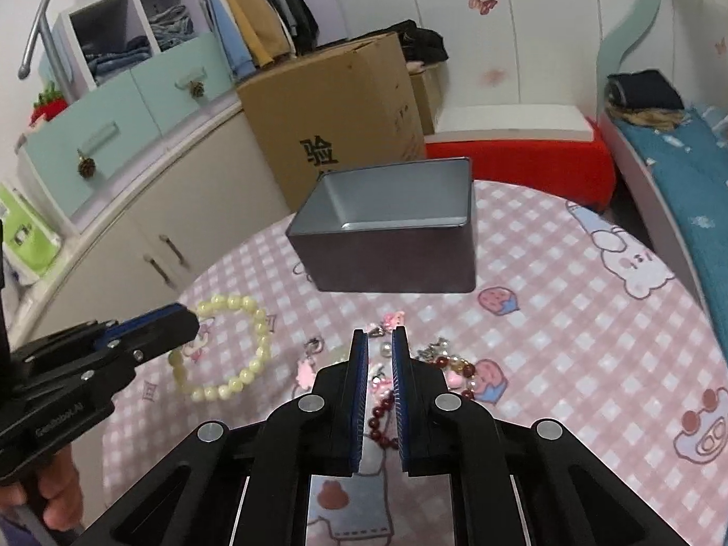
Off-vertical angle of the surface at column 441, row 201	1 degree
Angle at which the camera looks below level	43 degrees
